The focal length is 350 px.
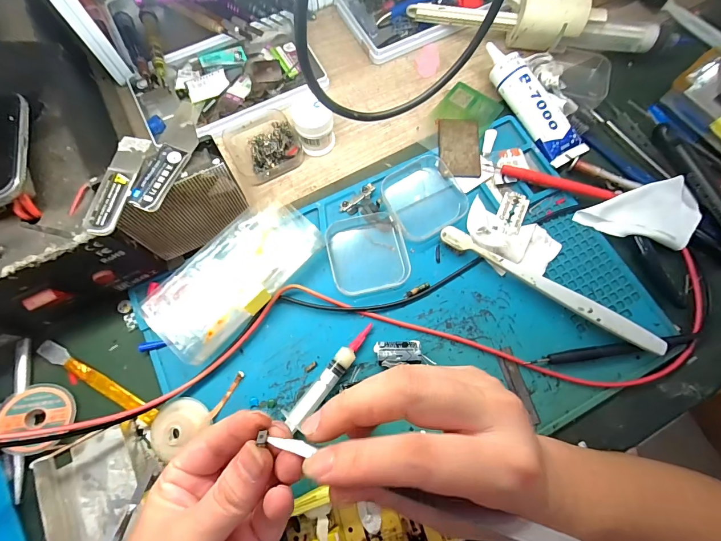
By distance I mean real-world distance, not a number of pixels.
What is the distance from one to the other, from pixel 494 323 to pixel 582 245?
0.108m

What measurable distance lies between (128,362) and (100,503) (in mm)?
95

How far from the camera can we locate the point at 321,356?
27.0 centimetres

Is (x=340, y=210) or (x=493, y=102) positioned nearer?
(x=340, y=210)

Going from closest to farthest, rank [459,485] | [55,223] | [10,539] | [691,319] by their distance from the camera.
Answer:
1. [459,485]
2. [55,223]
3. [10,539]
4. [691,319]

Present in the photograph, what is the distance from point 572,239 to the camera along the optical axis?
30.0 cm

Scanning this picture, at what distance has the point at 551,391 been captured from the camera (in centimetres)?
26.3

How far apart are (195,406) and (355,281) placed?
15.2cm

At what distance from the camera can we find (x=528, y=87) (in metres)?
0.315

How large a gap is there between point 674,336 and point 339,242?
27.9 cm

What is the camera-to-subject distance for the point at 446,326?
0.278 metres

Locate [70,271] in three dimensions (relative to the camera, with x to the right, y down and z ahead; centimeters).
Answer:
(-18.6, 0.1, 22.1)

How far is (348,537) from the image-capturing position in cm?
23.1

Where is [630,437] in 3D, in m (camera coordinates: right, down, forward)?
(0.199, 0.123, 0.254)

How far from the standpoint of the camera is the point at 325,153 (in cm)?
32.8

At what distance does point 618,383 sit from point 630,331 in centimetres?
4.1

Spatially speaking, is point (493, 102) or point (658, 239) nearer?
point (658, 239)

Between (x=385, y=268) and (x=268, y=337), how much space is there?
0.111 meters

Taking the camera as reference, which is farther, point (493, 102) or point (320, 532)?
point (493, 102)

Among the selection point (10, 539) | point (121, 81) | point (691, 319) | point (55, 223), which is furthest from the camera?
point (121, 81)

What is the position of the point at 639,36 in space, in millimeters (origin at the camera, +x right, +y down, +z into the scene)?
(265, -222, 328)

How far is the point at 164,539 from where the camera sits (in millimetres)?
158

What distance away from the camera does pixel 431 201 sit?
0.304 meters
